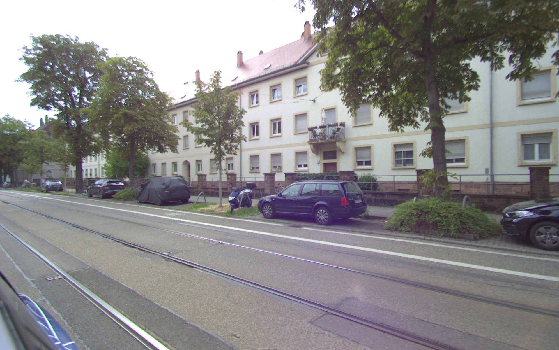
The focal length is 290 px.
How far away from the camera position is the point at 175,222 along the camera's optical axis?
417 inches

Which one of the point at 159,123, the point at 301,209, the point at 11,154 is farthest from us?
the point at 11,154

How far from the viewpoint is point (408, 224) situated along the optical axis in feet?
26.9

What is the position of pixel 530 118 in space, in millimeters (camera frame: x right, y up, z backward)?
(12692, 2655, -14444)

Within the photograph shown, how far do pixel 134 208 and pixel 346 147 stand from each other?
14439 mm

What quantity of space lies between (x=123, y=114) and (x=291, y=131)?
12522mm

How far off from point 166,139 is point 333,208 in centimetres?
1608

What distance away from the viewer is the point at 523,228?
21.1 feet

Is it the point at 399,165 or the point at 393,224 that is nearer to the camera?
the point at 393,224

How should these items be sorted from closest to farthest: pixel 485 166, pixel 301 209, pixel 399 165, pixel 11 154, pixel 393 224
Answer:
pixel 393 224 → pixel 301 209 → pixel 485 166 → pixel 399 165 → pixel 11 154

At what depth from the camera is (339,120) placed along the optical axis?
21400 millimetres

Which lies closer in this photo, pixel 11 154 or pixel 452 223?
pixel 452 223

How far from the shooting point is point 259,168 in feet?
87.9

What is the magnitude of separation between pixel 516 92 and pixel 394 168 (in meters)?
7.10

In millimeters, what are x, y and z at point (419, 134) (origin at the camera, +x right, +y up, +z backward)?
(8855, 2320, -17803)

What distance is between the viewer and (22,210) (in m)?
15.4

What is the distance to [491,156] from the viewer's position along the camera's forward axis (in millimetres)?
15480

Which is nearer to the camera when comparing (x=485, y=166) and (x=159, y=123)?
(x=485, y=166)

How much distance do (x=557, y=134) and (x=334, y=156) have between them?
13108 mm

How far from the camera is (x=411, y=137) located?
18.1 metres

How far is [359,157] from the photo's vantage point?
20.5 metres

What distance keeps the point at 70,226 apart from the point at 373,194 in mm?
11938

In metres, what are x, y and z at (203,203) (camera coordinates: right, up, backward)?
(-4.51, -1.77, -18.21)
